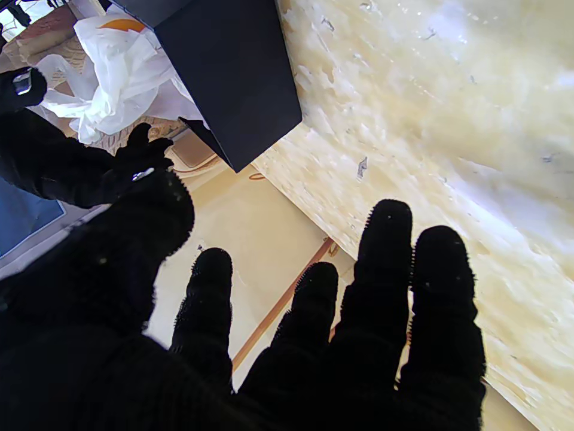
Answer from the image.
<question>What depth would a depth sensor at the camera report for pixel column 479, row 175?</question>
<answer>Relative to the camera, pixel column 479, row 175 sits at a depth of 174 mm.</answer>
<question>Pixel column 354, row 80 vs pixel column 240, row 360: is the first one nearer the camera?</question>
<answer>yes</answer>
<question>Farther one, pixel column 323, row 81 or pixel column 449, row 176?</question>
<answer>Seen from the camera, of pixel column 323, row 81 and pixel column 449, row 176 the further one is pixel column 323, row 81.</answer>
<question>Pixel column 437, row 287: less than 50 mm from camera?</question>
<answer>no</answer>
